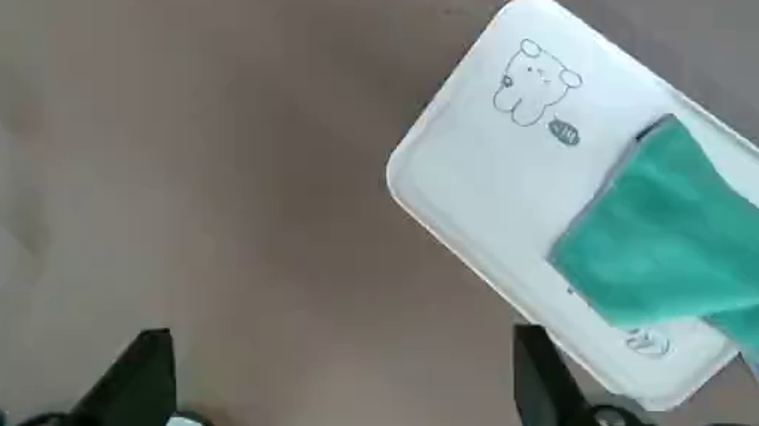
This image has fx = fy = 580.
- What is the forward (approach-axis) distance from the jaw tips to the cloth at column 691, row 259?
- 9.8 in in the pointing direction.
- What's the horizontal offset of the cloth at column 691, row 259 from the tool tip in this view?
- That's 9.1 in to the right.
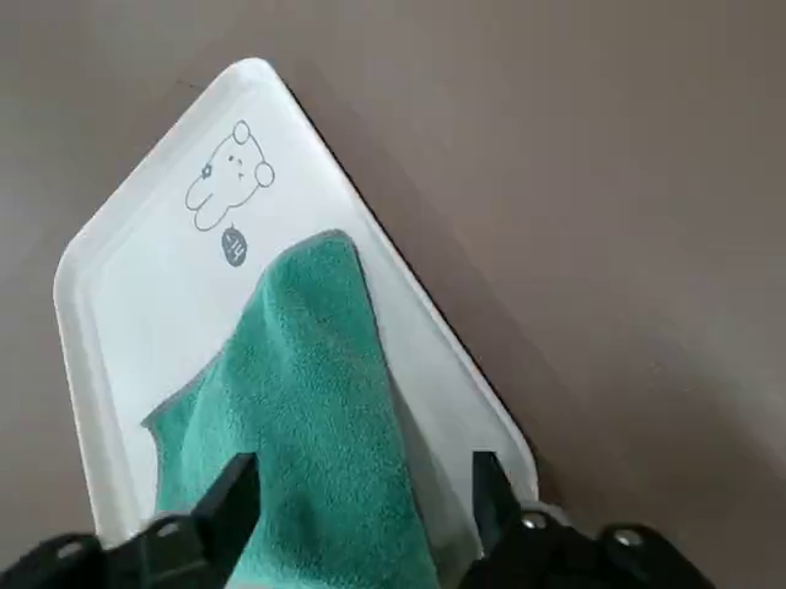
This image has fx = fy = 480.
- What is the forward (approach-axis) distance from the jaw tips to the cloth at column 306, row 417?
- 0.8 in in the pointing direction.
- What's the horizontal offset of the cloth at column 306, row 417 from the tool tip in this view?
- That's 0.9 in to the left.
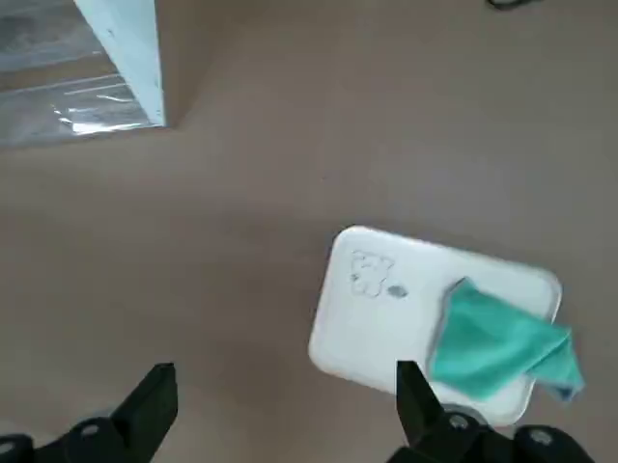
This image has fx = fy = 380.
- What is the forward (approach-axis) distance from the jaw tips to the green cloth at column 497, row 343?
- 12.0 in in the pointing direction.
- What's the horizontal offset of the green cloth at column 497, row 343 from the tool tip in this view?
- That's 9.7 in to the right.
